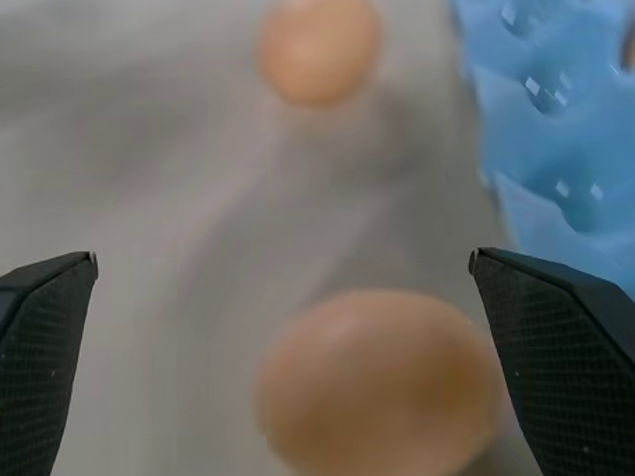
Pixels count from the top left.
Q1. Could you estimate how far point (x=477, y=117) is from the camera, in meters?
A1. 0.200

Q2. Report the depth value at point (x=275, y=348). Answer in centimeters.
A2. 13.3

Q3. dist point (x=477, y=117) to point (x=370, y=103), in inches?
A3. 1.5

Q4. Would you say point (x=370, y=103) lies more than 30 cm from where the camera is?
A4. No.

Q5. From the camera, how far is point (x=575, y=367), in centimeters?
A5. 7.5

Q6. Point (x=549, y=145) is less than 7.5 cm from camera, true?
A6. No.

